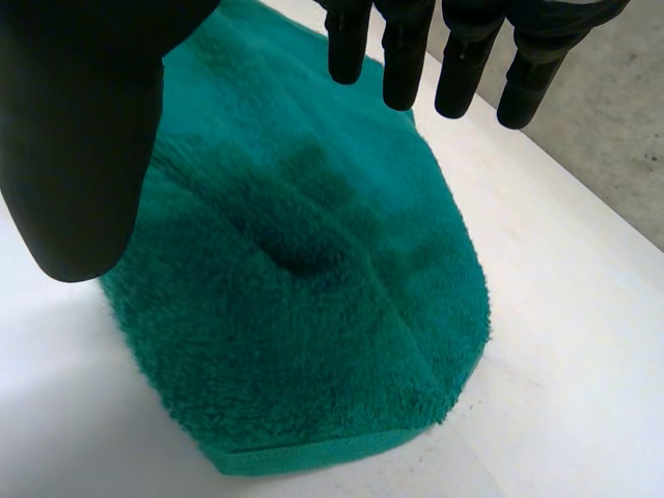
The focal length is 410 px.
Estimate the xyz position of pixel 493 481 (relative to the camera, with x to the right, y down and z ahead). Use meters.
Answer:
(0.065, 0.093, 0.160)

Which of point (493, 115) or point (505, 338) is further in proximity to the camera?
point (493, 115)

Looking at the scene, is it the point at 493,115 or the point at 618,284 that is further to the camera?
the point at 493,115

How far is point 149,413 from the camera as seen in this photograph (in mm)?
128

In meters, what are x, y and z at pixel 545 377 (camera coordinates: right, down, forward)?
(0.118, 0.071, 0.220)

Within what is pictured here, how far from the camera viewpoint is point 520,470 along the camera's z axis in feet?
0.56

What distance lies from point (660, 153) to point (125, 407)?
0.66 metres

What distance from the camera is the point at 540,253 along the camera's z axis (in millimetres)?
327

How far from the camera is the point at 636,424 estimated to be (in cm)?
23.0

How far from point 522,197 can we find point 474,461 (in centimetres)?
30.3

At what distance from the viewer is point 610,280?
36.2cm

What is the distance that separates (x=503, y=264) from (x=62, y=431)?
0.865 ft

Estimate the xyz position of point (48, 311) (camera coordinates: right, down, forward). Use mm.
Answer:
(-93, 22, 135)

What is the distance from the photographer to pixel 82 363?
5.06 inches

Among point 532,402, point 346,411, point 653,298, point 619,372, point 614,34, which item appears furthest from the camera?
point 614,34

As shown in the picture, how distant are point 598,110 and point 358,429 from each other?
605 millimetres

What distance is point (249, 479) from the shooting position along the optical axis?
127 millimetres

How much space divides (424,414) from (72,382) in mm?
127

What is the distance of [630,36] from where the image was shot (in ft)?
1.72

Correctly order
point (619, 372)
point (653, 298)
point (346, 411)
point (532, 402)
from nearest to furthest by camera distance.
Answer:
point (346, 411)
point (532, 402)
point (619, 372)
point (653, 298)

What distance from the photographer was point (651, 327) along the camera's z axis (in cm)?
33.3

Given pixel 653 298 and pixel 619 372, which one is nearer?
pixel 619 372

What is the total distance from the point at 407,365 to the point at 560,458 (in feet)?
0.29
